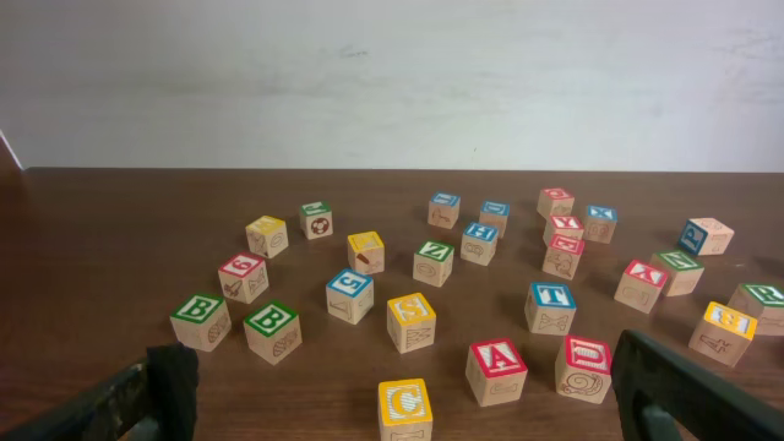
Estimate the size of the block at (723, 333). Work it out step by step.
Real size ~ 4.1 cm
Edge pixels: (712, 358), (734, 310)
Size in the image = sqrt((734 - 712)**2 + (358 - 310)**2) = 53 px
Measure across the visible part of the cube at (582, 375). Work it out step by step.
Real size ~ 4.1 cm
Edge pixels: (576, 399), (591, 340)
Size in the image = sqrt((591 - 576)**2 + (399 - 340)**2) = 61 px
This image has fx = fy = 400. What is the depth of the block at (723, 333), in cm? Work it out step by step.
Depth = focal length * real size / size in the image = 400 * 4.1 / 53 = 30.9 cm
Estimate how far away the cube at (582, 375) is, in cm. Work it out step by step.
Depth = focal length * real size / size in the image = 400 * 4.1 / 61 = 26.9 cm
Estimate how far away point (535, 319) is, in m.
0.322
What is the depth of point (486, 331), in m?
0.331
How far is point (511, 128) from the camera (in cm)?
59.3
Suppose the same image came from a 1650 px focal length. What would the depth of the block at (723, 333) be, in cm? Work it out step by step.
Depth = focal length * real size / size in the image = 1650 * 4.1 / 53 = 127.6 cm
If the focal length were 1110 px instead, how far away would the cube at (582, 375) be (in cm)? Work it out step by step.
Depth = focal length * real size / size in the image = 1110 * 4.1 / 61 = 74.6 cm
